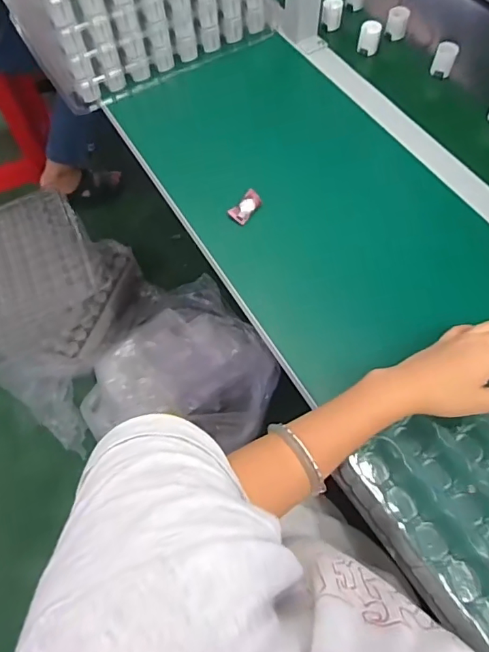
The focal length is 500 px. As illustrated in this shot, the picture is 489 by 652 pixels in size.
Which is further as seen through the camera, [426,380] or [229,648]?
[426,380]

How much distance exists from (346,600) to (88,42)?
2.224 ft

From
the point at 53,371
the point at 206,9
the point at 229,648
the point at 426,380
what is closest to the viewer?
the point at 229,648

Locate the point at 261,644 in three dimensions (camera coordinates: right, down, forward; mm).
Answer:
(6, 115, 186)

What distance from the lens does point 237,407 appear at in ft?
3.751

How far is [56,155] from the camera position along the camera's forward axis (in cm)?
141.2

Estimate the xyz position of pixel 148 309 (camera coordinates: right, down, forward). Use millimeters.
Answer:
(-244, -43, 1261)

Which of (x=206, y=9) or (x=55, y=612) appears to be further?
(x=206, y=9)

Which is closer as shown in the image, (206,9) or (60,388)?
(206,9)

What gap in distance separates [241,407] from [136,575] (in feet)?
3.159

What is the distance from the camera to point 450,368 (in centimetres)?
42.1

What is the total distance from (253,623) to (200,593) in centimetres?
2.3

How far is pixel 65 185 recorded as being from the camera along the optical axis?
1405 millimetres

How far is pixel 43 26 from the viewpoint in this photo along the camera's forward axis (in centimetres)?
60.1

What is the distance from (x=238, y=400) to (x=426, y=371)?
0.756 m

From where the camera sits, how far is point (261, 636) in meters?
0.189

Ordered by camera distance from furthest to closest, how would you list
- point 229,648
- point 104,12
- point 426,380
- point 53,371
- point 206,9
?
1. point 53,371
2. point 206,9
3. point 104,12
4. point 426,380
5. point 229,648

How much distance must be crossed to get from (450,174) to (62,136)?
3.795 ft

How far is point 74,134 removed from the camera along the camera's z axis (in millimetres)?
1390

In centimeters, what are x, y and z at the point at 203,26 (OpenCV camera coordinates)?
(-5.9, -43.0, 69.4)

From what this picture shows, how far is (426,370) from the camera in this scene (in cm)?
42.5

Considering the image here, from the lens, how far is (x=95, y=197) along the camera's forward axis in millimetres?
1439

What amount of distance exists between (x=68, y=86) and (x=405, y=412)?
1.998ft
